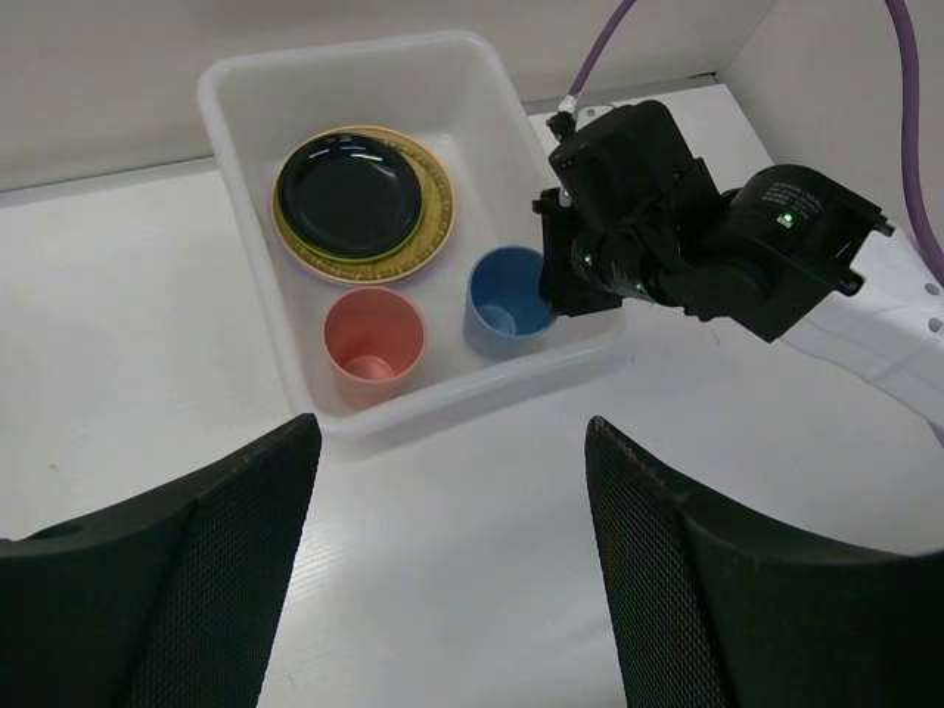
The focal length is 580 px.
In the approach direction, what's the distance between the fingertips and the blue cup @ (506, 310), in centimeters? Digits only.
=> 32.8
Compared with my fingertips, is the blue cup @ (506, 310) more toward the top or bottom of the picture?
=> top
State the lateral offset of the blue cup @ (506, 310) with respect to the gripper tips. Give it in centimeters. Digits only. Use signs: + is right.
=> 3.8
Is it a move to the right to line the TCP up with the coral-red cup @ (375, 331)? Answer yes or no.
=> no
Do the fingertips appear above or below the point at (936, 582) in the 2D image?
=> above
